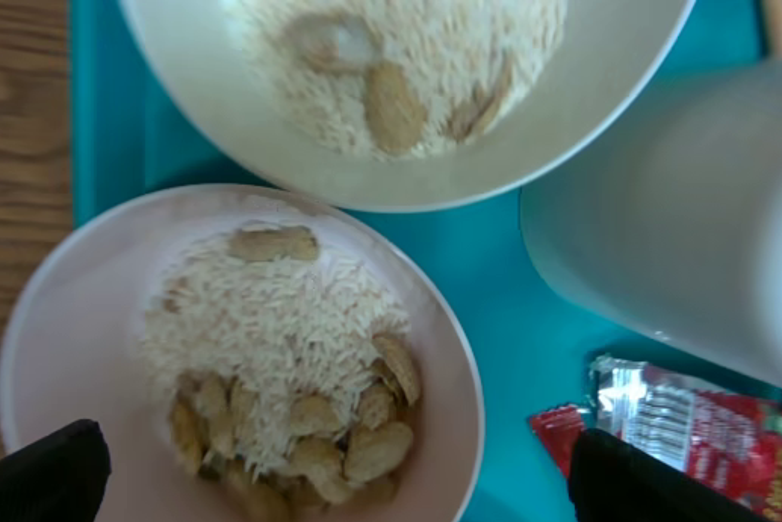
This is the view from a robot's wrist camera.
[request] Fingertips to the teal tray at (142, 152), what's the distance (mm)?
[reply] 108 millimeters
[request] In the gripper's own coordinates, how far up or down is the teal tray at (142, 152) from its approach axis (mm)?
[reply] up by 39 millimeters
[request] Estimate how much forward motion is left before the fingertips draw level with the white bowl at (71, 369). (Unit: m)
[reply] 0.041 meters
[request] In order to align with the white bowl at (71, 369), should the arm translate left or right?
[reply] left
